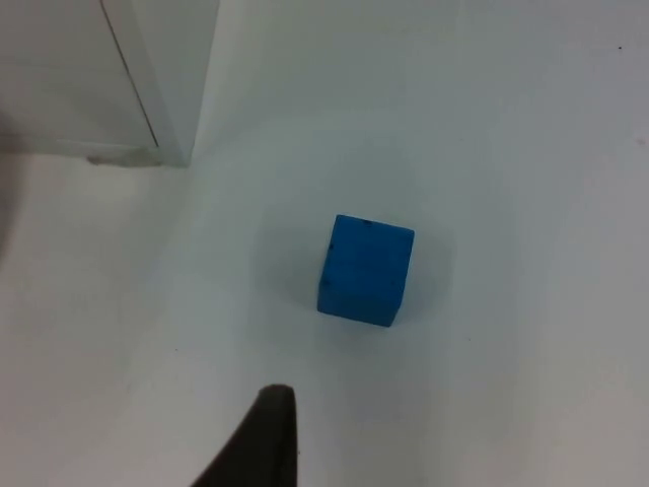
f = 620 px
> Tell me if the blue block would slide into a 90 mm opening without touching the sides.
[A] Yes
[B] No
A
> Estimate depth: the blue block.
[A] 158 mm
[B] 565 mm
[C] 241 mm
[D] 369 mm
D
